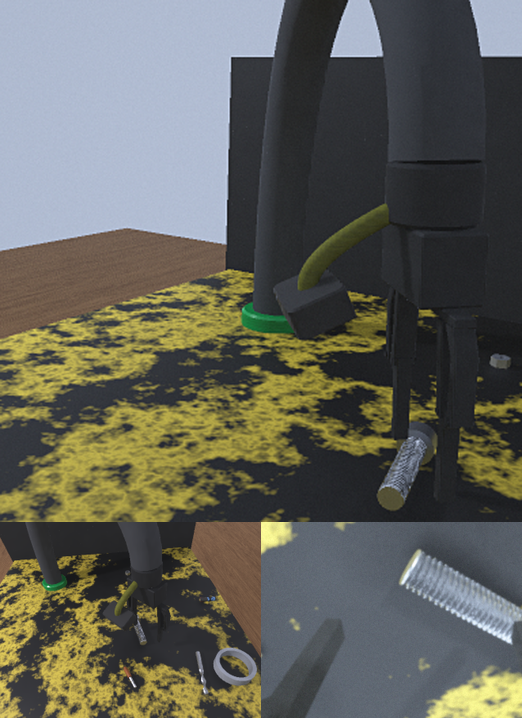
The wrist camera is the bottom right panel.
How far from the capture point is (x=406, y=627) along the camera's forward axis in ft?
0.58

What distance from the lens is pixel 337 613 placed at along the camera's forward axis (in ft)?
0.59

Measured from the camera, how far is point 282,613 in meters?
0.19

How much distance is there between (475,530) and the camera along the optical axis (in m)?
0.14

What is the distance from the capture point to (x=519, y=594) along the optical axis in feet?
0.50

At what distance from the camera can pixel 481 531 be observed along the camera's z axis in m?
0.14

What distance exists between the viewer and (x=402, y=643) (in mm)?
184
